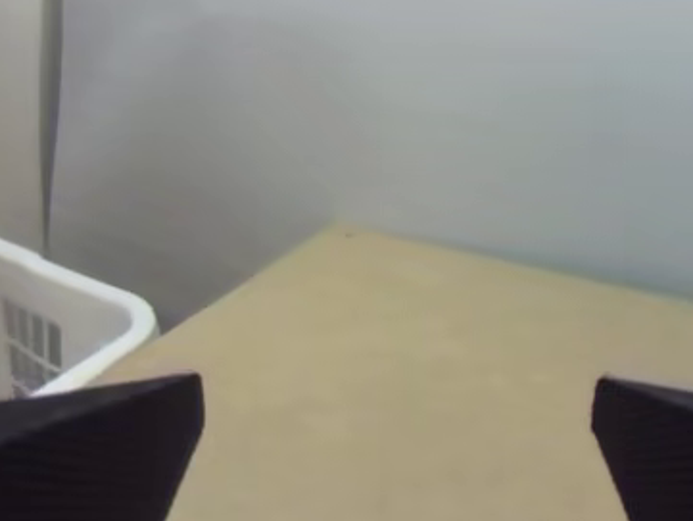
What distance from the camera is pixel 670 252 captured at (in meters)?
0.529

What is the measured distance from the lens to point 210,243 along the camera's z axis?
70.4cm

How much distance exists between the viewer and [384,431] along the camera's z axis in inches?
11.32

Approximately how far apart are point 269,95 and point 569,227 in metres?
0.305

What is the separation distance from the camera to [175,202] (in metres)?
0.704

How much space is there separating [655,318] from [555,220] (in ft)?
0.573

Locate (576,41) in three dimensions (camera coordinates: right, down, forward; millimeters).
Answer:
(189, -180, 502)

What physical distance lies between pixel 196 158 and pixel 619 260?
42.9cm

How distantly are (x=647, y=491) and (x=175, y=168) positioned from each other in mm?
658

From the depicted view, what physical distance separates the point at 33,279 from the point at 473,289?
0.331 m

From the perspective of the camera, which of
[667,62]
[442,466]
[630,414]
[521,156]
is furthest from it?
[521,156]

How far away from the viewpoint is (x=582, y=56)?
0.506m

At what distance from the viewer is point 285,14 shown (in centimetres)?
58.4

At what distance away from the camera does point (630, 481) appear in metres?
0.090

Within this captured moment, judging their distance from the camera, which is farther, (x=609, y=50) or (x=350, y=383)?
(x=609, y=50)

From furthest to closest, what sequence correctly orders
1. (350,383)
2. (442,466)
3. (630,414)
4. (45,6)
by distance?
(45,6), (350,383), (442,466), (630,414)

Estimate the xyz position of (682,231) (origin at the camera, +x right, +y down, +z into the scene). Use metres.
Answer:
(0.290, -0.023, 0.522)

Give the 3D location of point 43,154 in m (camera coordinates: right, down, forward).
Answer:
(-0.382, -0.127, 0.763)

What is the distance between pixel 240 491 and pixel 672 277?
1.456 ft

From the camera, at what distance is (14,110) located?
0.762m

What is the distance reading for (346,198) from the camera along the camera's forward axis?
62.4 centimetres
